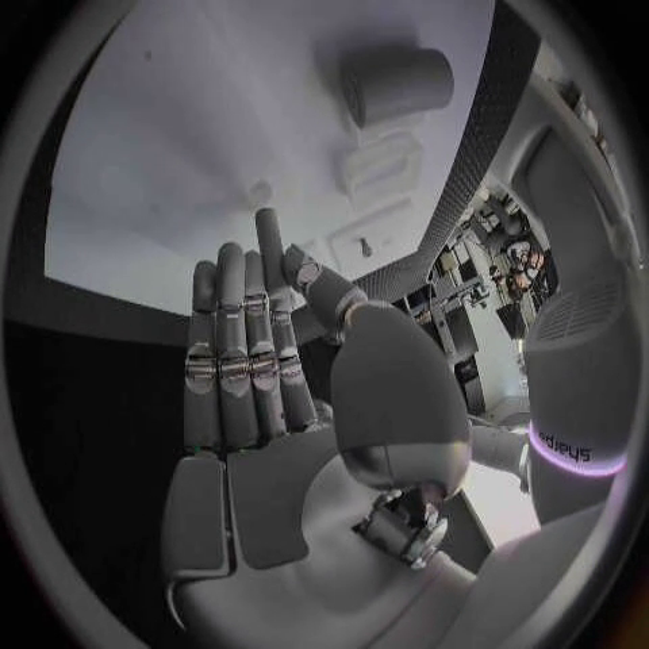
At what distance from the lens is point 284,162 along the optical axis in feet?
0.350

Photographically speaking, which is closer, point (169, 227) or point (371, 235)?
point (169, 227)

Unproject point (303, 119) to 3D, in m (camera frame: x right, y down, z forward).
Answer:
(-0.010, -0.100, 0.085)

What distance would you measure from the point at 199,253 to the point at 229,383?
0.118 metres

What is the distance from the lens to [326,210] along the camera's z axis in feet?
0.540

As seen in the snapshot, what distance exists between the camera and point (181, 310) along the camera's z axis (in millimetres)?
209

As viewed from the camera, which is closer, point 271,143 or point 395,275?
point 271,143

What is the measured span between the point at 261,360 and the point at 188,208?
102mm

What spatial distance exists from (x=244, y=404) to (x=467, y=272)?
168.9cm

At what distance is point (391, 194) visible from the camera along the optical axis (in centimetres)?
16.0

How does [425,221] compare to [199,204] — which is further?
[425,221]

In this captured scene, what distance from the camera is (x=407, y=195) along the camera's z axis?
0.176 m

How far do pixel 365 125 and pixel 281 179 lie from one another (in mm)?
69

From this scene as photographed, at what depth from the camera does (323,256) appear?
23.7cm

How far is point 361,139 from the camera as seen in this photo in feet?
0.350

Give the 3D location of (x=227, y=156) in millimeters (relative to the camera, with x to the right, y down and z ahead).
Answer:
(-55, -80, 83)

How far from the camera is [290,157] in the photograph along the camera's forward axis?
0.104 metres
